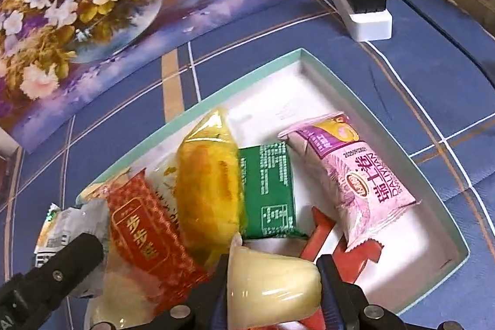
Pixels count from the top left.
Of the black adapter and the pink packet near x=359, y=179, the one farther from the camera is the black adapter.
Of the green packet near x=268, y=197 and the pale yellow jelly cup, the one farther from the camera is the green packet.
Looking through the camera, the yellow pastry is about 18 cm away.
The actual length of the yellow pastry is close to 11 cm.
